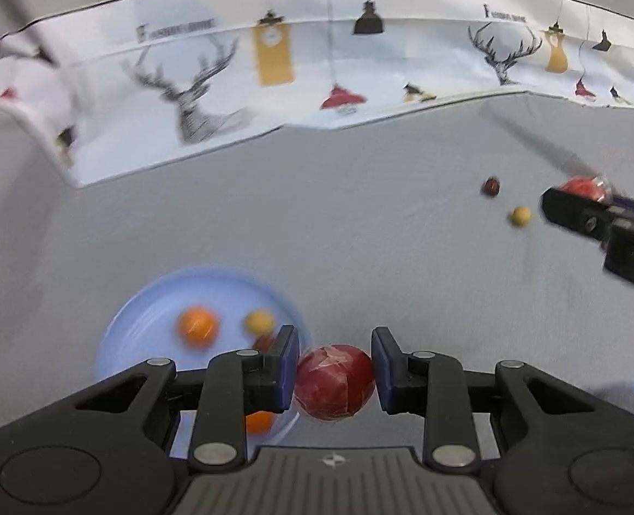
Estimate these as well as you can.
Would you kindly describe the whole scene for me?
A black gripper holds a shiny red ball-like object over a grey surface, beside a pale blue plate with orange, yellowish and reddish round items. Two small round objects, one dark red and one yellow, lie farther away, and part of another black gripper or similar device comes in from the right. Along the back is a white covering printed with deer heads, lamps and other designs.
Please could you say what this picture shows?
It shows a black gripper holding a shiny red round object next to a pale blue plate of small round items on a grey surface.
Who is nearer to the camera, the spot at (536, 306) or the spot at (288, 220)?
the spot at (536, 306)
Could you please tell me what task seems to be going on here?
The gripper seems to be moving small round objects to or from a plate.
